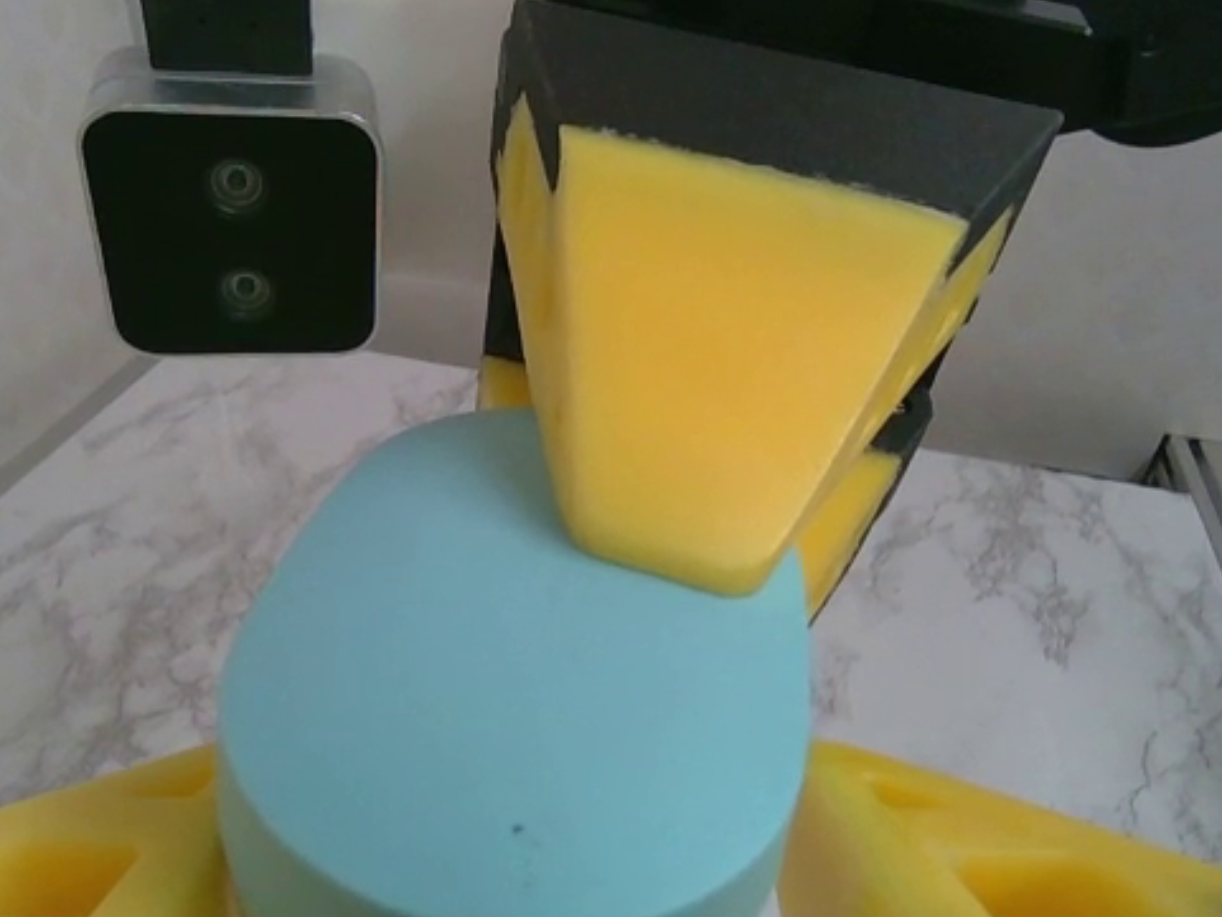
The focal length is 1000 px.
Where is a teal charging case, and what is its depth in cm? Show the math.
Pixel: (514, 758)
Endpoints: (242, 630), (757, 912)
Size in the image = √((757 − 242)² + (912 − 630)²) = 587 px
True size ≈ 3.7 cm
Distance from the camera = focal length × true size ÷ size in the image = 1000 × 3.7 ÷ 587 = 6.3 cm
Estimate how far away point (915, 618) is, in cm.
53.3
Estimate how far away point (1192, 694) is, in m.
0.494
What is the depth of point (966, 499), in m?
0.621
